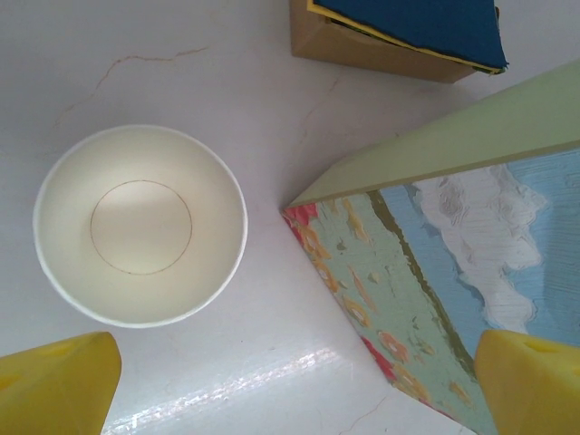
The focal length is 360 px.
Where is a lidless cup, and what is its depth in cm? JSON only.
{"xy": [141, 224], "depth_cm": 23.4}
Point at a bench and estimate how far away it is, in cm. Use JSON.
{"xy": [182, 53], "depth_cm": 28.0}
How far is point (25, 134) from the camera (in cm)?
23.4
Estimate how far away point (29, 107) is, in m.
0.236
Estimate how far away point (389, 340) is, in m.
0.285
